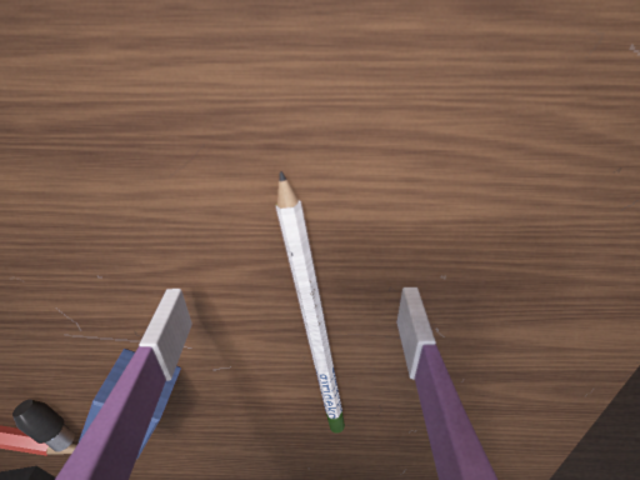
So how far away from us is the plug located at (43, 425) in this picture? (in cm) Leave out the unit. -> 18.2
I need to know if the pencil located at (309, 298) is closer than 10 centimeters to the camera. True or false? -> False
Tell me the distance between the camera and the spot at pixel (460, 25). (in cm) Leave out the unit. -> 9.0
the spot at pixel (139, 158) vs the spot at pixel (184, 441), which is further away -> spot at pixel (184, 441)
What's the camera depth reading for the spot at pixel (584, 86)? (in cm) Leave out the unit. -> 9.7
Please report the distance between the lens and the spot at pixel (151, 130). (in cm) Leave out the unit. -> 10.6
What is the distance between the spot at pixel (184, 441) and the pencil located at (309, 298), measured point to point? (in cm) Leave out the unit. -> 14.6
